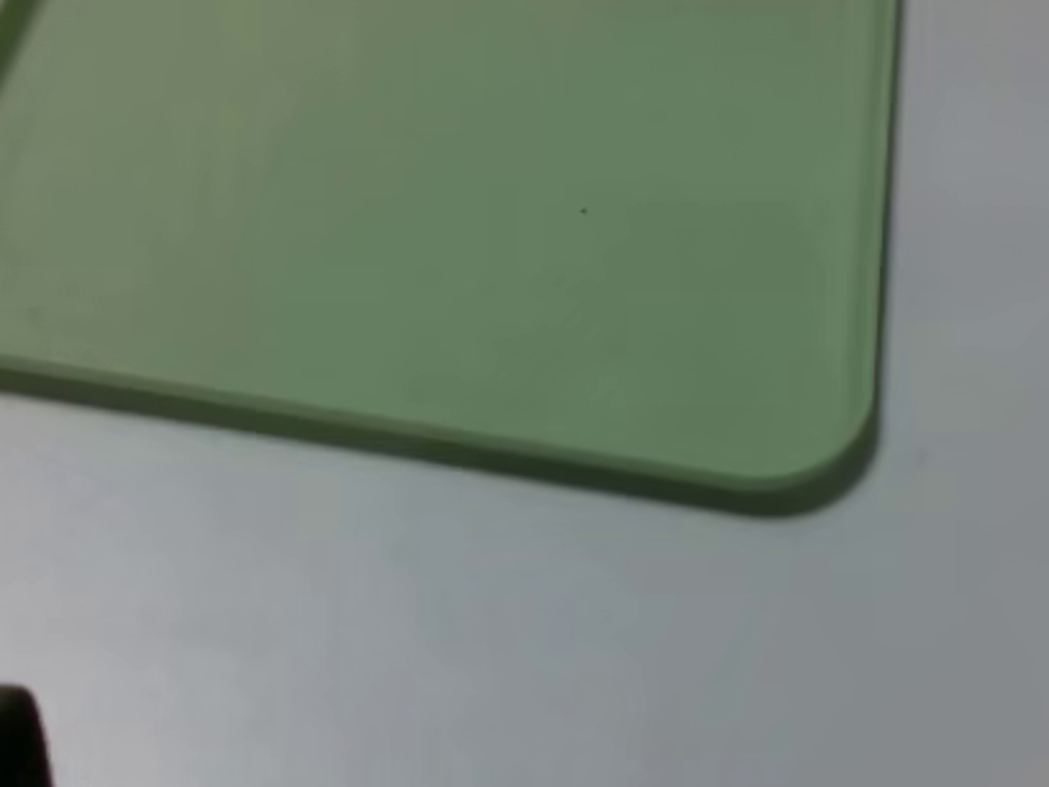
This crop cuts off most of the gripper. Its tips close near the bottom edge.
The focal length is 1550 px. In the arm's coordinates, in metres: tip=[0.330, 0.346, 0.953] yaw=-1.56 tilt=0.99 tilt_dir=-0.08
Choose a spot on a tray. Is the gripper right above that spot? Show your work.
Tray: pixel (447, 157)
Going straight down, the gripper lands: below the picture
Offset right in the picture: about -0.026 m
Offset up in the picture: about 0.265 m
Picture right, in the arm's axes = (cos(yaw), sin(yaw)) = (cos(-1.56), sin(-1.56)) = (0.011, -1.000)
Picture up, in the arm's axes = (-sin(yaw), cos(yaw)) = (1.000, 0.011)
Move = offset right * picture right + offset up * picture up = -0.026 * (0.011, -1.000) + 0.265 * (1.000, 0.011) = (0.265, 0.029) m
New position = tip + move = (0.330, 0.346) + (0.265, 0.029) = (0.595, 0.375) m
Distance to move = sqrt(0.265^2 + 0.029^2) = 0.267 m
Lined up (within 0.02 m)? 0.267 >= 0.02, so no
